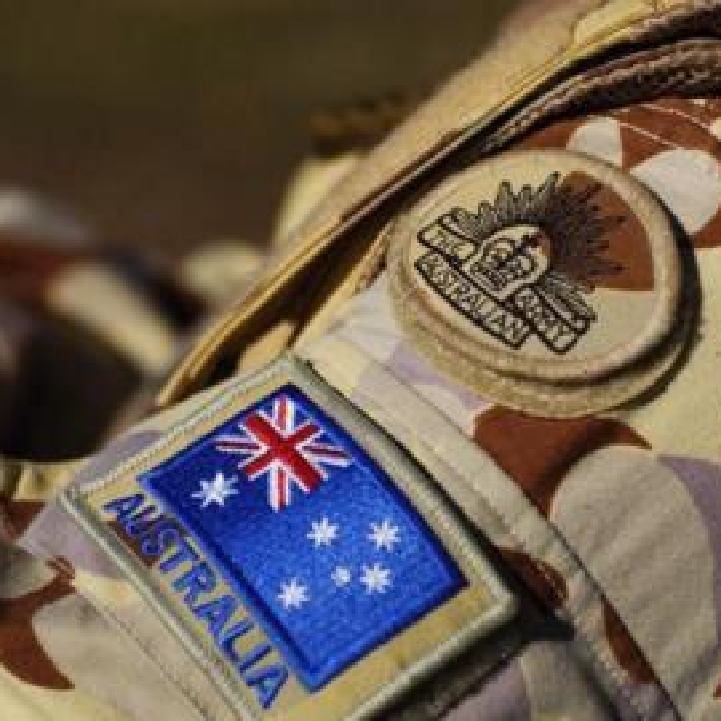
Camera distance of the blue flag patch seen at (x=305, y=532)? Looks like 80.4 centimetres.
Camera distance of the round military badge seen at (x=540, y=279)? Looks like 82.1 centimetres.
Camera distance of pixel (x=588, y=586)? Looks like 80.3 centimetres.
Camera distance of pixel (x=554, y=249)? Looks like 82.5 centimetres.
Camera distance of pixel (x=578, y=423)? Looks like 80.9 centimetres.
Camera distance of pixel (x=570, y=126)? Looks like 85.6 centimetres.
